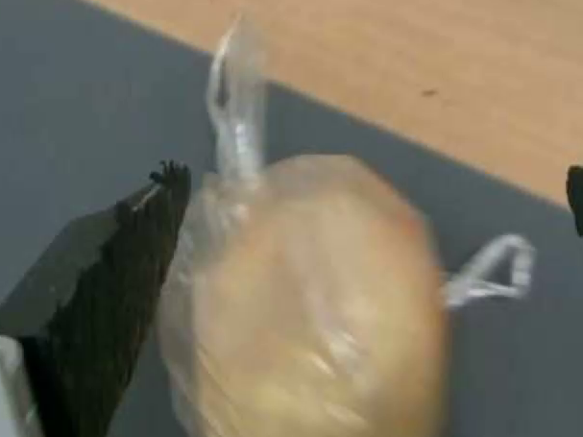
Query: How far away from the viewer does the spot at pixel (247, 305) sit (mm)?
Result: about 113 mm
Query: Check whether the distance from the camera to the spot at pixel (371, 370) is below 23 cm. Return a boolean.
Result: true
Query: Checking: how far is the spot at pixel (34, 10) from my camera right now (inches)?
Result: about 9.4 in
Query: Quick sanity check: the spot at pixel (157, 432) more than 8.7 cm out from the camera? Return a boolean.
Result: true
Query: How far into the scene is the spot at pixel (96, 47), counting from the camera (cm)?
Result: about 22.8 cm
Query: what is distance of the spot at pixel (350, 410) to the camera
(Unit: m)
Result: about 0.111 m
